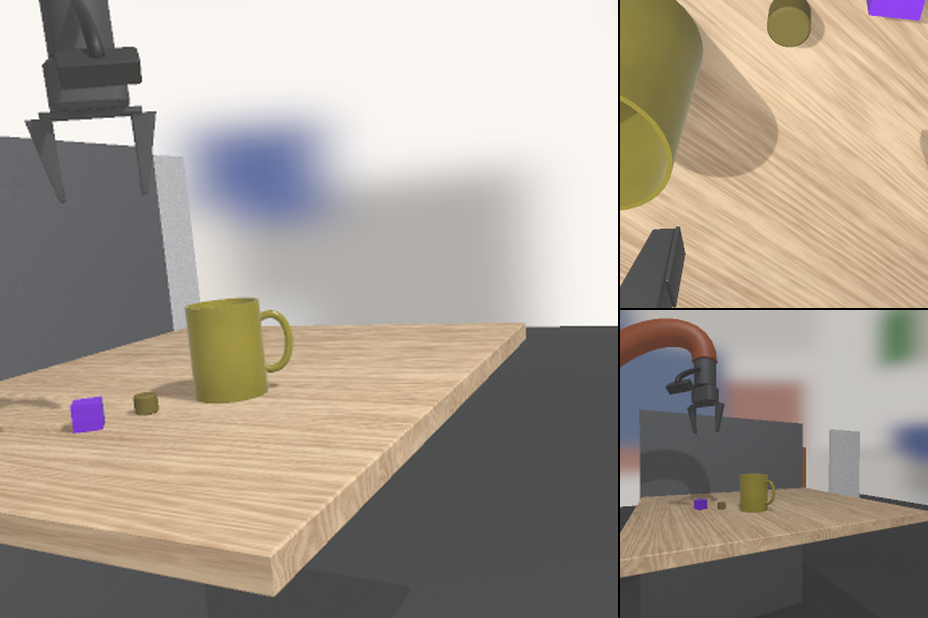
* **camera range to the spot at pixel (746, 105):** 16.4 inches
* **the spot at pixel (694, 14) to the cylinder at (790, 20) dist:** 2.6 inches
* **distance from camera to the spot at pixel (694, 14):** 14.6 inches
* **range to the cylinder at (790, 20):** 13.6 inches
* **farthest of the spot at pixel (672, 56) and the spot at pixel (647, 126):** the spot at pixel (647, 126)
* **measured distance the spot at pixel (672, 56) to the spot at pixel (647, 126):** 2.9 inches
